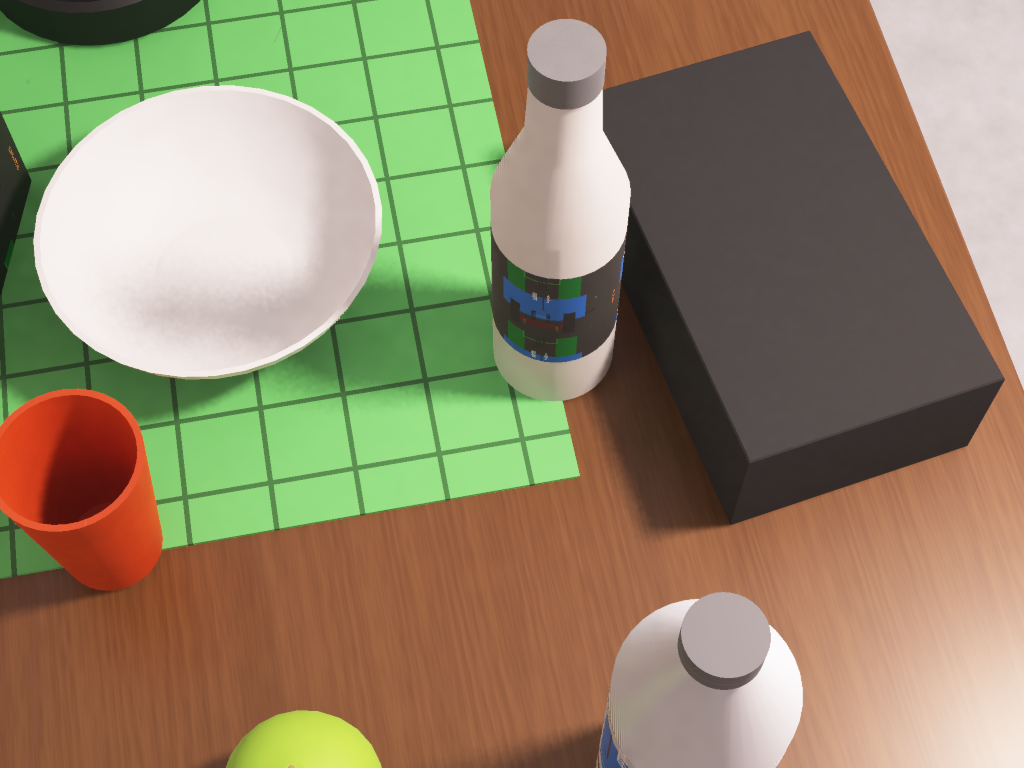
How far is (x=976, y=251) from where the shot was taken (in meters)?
1.60

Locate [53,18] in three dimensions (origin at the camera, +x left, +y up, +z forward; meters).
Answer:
(0.249, 0.198, 0.889)

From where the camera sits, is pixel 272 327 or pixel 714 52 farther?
pixel 714 52

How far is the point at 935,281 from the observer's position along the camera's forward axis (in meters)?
0.76

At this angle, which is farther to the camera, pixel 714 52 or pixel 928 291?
pixel 714 52

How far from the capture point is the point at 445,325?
2.716 ft

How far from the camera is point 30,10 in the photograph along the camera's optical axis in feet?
2.92

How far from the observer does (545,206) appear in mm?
672

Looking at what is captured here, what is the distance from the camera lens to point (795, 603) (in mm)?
761

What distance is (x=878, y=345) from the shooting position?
74.4cm

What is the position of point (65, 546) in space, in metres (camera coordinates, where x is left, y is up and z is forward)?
(0.189, -0.069, 0.693)

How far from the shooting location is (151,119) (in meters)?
0.83

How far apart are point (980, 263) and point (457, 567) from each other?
975 millimetres

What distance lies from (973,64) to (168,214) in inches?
43.57

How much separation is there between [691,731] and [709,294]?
0.814 ft

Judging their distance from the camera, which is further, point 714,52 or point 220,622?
point 714,52

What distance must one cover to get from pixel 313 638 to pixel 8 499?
151 mm

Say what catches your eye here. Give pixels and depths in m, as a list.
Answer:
- bottle (702,690): 0.560 m
